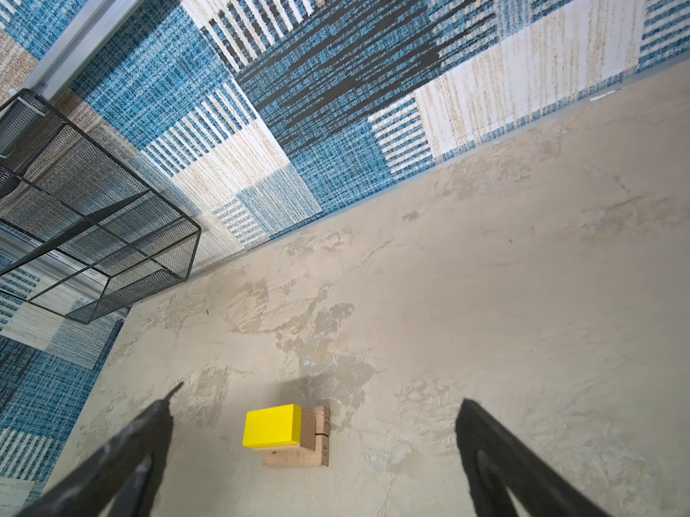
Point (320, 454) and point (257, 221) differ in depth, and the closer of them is point (320, 454).
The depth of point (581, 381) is 25.5 cm.
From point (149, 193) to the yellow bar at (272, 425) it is 45.0 cm.
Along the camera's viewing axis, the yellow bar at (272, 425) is 28.3 cm out.
